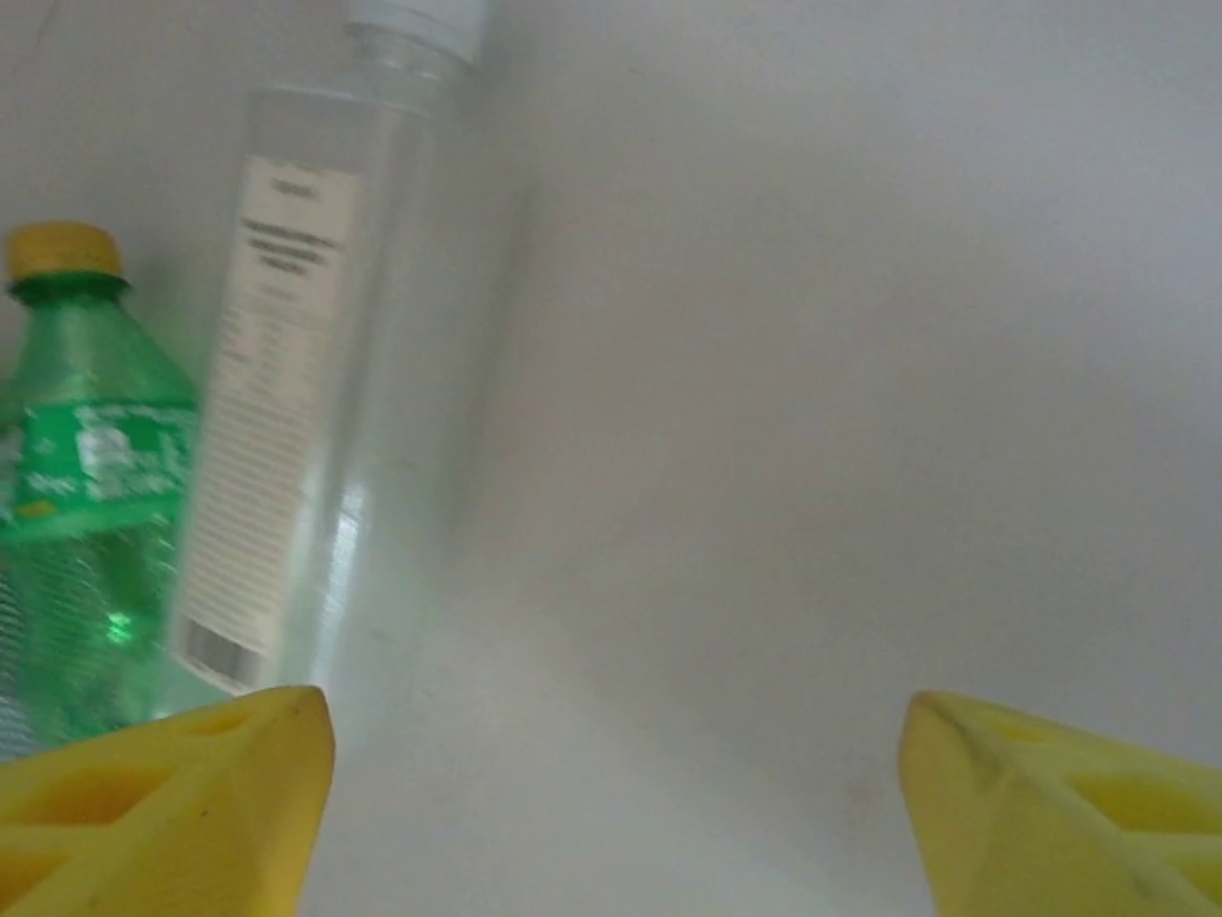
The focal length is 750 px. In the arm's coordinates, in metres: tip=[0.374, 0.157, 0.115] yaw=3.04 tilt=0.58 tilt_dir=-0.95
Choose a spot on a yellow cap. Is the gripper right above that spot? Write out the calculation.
Yellow cap: at (41, 247)
Going straight down, the gripper lands at: (775, 582)
Error right in the picture ≈ -0.212 m
Error up in the picture ≈ 0.091 m
Picture right, in the arm's axes = (cos(yaw), sin(yaw)) = (cos(3.04), sin(3.04)) = (-0.995, 0.101)
Picture up, in the arm's axes = (-sin(yaw), cos(yaw)) = (-0.101, -0.995)
Move = error right × picture right + error up × picture up = -0.212 × (-0.995, 0.101) + 0.091 × (-0.101, -0.995) = (0.202, -0.112) m
New position = tip + move = (0.374, 0.157) + (0.202, -0.112) = (0.576, 0.045) m
Length of the move = √(0.202² + (-0.112)²) = 0.231 m
Lined up (within 0.02 m)? 0.231 ≥ 0.02, so no
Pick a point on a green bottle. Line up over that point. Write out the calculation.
Green bottle: at (107, 405)
Going straight down, the gripper lands at: (775, 582)
Error right in the picture ≈ -0.181 m
Error up in the picture ≈ 0.043 m
Picture right, in the arm's axes = (cos(yaw), sin(yaw)) = (cos(3.04), sin(3.04)) = (-0.995, 0.101)
Picture up, in the arm's axes = (-sin(yaw), cos(yaw)) = (-0.101, -0.995)
Move = error right × picture right + error up × picture up = -0.181 × (-0.995, 0.101) + 0.043 × (-0.101, -0.995) = (0.176, -0.061) m
New position = tip + move = (0.374, 0.157) + (0.176, -0.061) = (0.550, 0.096) m
Length of the move = √(0.176² + (-0.061)²) = 0.186 m
Lined up before the move (within 0.02 m)? 0.186 ≥ 0.02, so no
